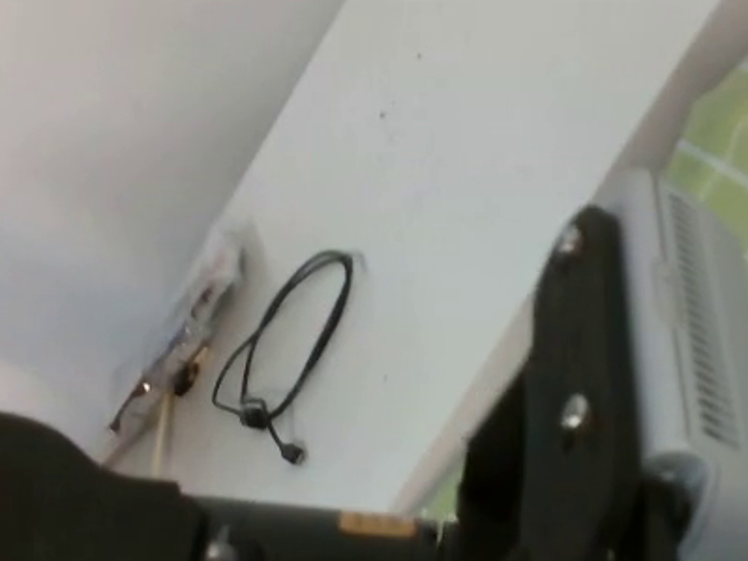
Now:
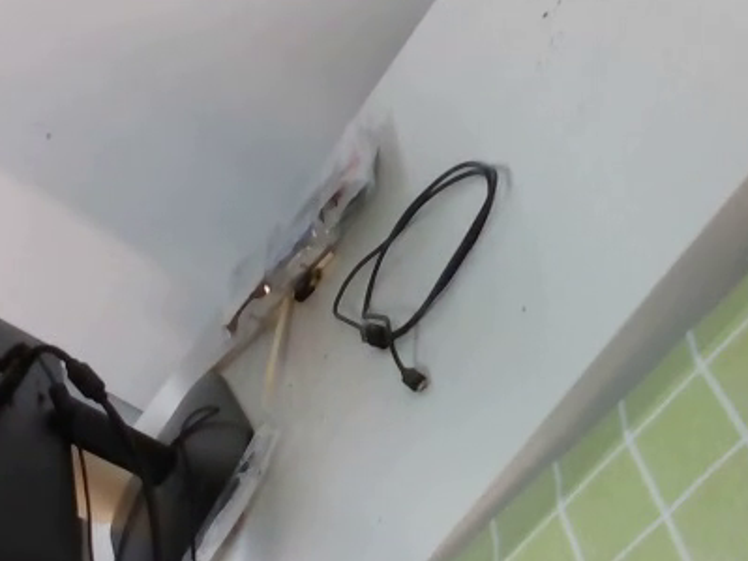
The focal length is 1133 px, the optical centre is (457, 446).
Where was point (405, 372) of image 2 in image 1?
[284, 448]
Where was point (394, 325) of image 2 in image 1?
[270, 406]
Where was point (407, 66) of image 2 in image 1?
[264, 169]
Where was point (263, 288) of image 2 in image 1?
[142, 386]
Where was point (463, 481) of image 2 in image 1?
hidden
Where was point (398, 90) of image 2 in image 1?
[257, 192]
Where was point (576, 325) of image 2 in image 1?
[432, 387]
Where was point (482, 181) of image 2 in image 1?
[340, 267]
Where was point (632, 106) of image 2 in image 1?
[465, 190]
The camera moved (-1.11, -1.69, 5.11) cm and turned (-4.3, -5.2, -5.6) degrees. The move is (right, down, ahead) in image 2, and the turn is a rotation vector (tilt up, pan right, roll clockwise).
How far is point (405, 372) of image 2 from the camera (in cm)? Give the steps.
Same point in image 1: (284, 448)
Lens distortion: small
Corrected for the turn = (284, 448) rotated by (4.3, 5.2, 5.6) degrees = (392, 351)
Parallax in y = 351 − 372 = -21 px
Pixels from centre = 351 − 446 = -95 px
Depth = (focal length × move down − pixels from centre × move ahead) ÷ parallax = (1133 × (-1.69) − (-95) × 5.11) ÷ (-21) = (-1914.77 − (-485.45)) ÷ (-21) = -1429.32 ÷ (-21) = 68.1 cm
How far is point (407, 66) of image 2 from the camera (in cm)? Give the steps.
Same point in image 1: (264, 169)
Lens distortion: small
Corrected for the turn = (264, 169) rotated by (4.3, 5.2, 5.6) degrees = (398, 68)
Parallax in x = 398 − 407 = -9 px, too small to triangulate
Depth ≈ 102.0 cm
